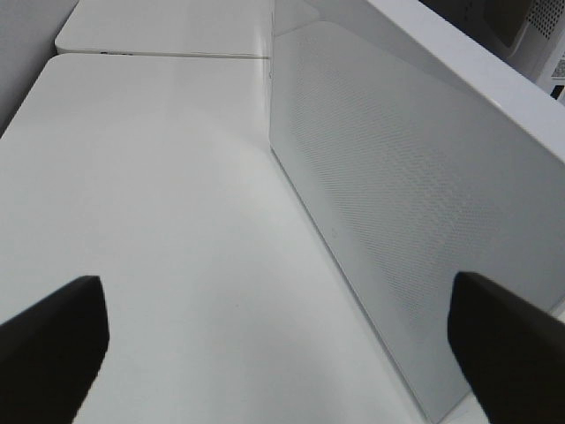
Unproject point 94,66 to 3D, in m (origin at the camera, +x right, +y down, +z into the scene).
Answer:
(-0.278, -0.188, 0.655)

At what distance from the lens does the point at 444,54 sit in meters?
0.219

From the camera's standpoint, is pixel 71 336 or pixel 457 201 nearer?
pixel 71 336

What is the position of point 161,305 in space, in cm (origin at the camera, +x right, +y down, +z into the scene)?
(-10.7, 10.1, 39.4)

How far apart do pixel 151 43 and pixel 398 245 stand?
568mm

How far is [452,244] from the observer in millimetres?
246

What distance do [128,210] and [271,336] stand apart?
208mm

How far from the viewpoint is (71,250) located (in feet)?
1.417

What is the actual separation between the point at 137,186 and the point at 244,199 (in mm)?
123

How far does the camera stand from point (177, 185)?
0.496 m

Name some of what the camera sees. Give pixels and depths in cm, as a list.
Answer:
- plain white tabletop [159,193]: 48.5 cm

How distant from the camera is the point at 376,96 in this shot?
0.279 metres

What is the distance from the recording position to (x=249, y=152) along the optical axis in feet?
1.761

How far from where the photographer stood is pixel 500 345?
0.098 metres

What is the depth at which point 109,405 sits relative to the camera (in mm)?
336

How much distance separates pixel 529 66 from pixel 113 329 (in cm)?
47.5

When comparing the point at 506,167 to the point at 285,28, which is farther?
the point at 285,28

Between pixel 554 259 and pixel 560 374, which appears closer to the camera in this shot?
pixel 560 374
